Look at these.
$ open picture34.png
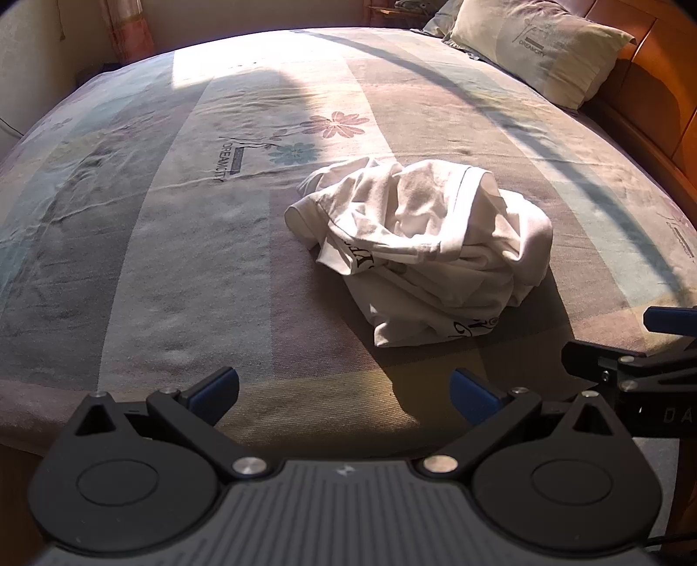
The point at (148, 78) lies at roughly 75.5 centimeters from the camera.
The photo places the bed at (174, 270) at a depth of 30.0 centimeters.
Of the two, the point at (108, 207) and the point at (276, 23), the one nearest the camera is the point at (108, 207).
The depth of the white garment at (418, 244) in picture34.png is 20.9 centimeters.
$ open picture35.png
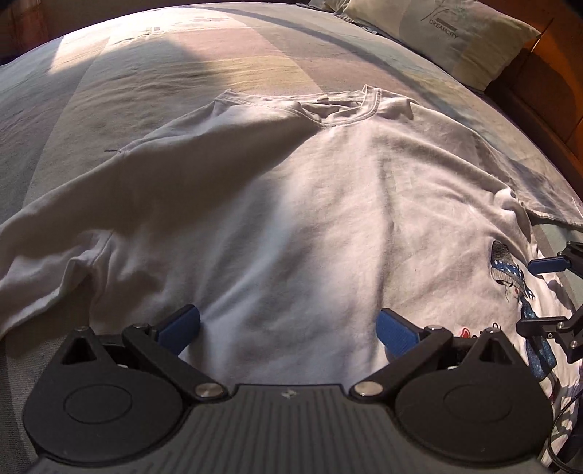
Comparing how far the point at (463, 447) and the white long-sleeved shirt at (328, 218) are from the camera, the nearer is the point at (463, 447).
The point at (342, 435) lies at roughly 4.5 centimeters from the camera.
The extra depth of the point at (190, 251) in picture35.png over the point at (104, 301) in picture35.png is 3.2 centimeters.
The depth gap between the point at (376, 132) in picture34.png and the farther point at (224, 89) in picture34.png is 12.7 centimeters.
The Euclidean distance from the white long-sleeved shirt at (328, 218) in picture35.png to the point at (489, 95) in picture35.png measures 88.4 centimeters.
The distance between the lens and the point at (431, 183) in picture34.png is 24.8 centimeters.
